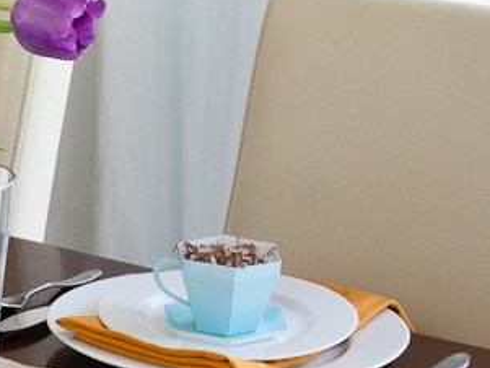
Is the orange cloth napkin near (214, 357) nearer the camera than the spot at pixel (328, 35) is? Yes.
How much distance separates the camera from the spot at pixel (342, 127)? 2.34 m.
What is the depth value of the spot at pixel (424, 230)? 2.30 m.
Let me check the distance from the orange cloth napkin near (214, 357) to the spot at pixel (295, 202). 0.54 m.
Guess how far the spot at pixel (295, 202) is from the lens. 2.37 m.
